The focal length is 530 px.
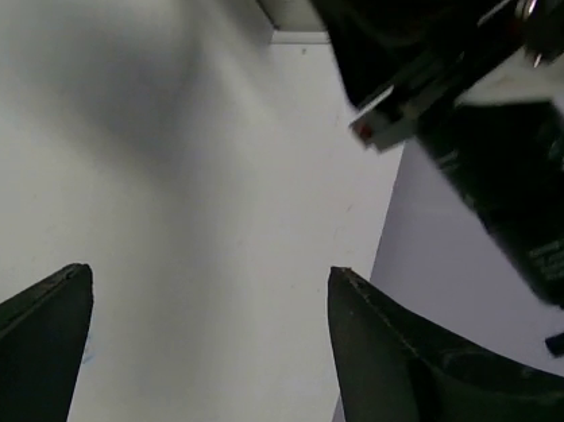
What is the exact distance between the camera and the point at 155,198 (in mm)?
326

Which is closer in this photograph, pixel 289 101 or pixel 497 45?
pixel 497 45

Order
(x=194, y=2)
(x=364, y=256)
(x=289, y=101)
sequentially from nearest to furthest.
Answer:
(x=194, y=2)
(x=289, y=101)
(x=364, y=256)

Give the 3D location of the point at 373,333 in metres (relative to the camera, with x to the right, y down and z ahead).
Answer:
(0.017, 0.023, 0.103)

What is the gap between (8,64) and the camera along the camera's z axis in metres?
0.221

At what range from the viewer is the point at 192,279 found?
377 millimetres

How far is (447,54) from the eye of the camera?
0.214 m

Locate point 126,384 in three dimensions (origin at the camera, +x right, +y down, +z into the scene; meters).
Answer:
(-0.100, 0.112, 0.329)

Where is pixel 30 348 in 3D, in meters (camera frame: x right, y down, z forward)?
(-0.049, 0.027, 0.099)

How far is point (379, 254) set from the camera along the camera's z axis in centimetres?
83.0

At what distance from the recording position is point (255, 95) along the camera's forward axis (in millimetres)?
411

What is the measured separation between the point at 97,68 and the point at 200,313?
0.201m

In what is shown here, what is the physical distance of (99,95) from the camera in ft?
0.886

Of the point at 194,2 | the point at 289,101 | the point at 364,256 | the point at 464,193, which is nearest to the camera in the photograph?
the point at 464,193

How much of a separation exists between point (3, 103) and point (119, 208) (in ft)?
0.308

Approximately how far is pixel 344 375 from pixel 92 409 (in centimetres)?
23.3

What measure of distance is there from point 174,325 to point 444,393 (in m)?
0.318

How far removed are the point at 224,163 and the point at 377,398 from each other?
303mm

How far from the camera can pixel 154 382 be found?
0.357 m

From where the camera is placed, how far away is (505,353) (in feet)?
2.411

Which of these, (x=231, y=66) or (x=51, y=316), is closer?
(x=51, y=316)

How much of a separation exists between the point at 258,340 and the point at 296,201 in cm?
13.5

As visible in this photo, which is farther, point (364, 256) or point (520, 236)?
point (364, 256)
